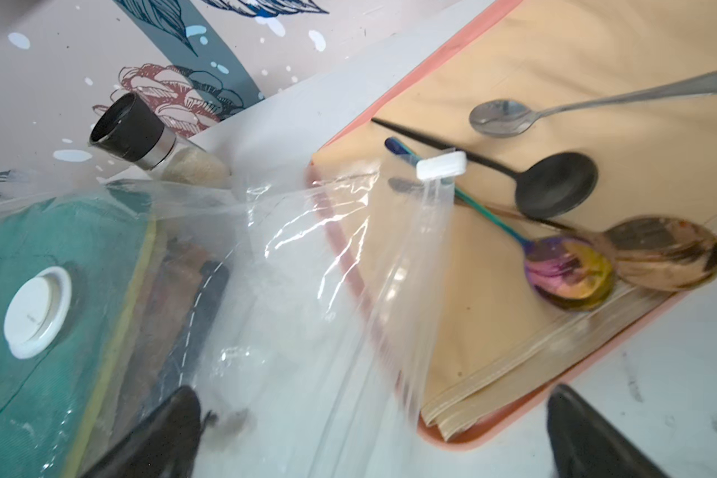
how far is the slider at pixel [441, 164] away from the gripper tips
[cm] 16.2 centimeters
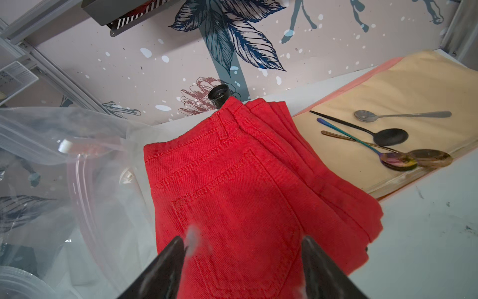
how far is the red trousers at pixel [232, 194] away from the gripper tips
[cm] 11.5 centimeters
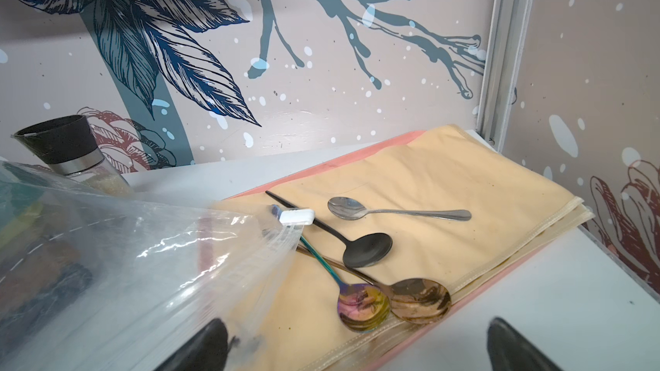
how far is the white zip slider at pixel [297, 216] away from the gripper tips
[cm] 15.3 centimeters
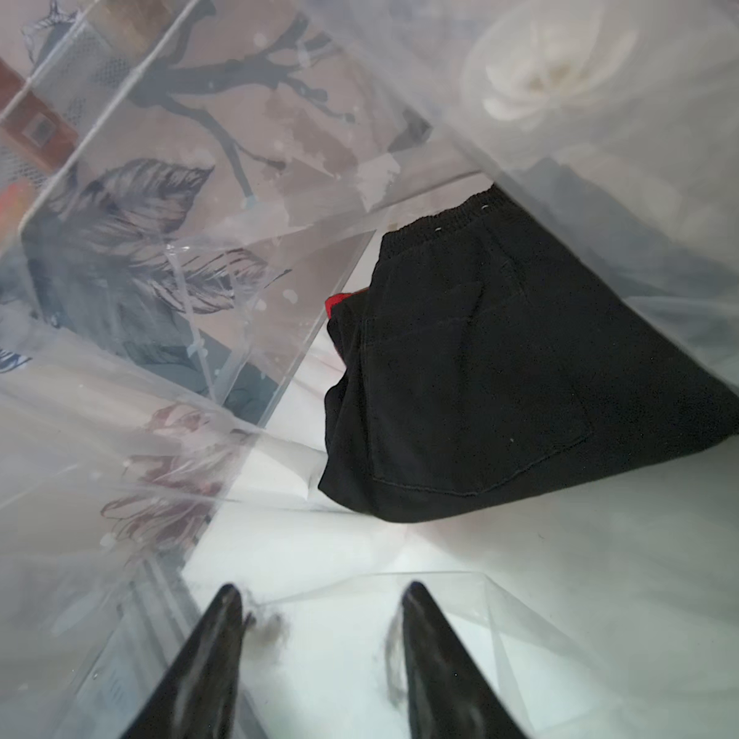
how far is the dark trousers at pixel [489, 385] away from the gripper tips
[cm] 24.5 centimeters
